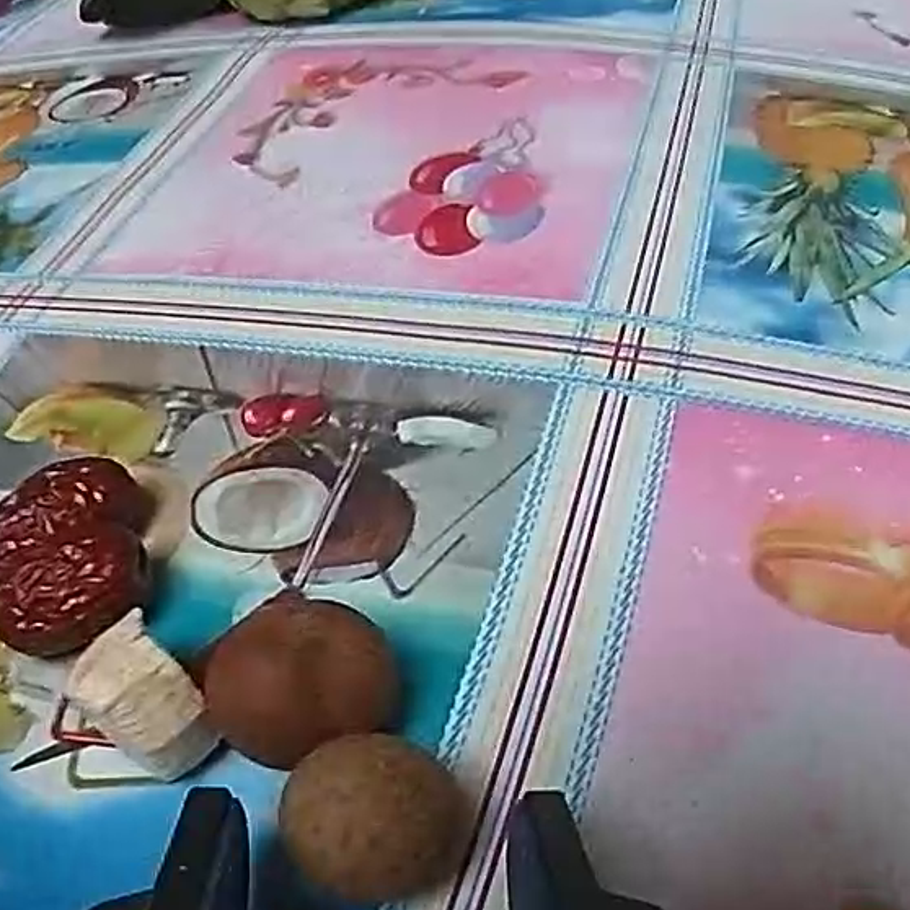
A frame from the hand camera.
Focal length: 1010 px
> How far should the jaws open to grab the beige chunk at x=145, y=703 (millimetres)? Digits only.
14
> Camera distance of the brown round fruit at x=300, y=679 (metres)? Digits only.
0.132
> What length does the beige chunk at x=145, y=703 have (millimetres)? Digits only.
23
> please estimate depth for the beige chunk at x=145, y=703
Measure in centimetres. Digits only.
13.5
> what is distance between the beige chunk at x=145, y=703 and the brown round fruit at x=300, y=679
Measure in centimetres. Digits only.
2.2
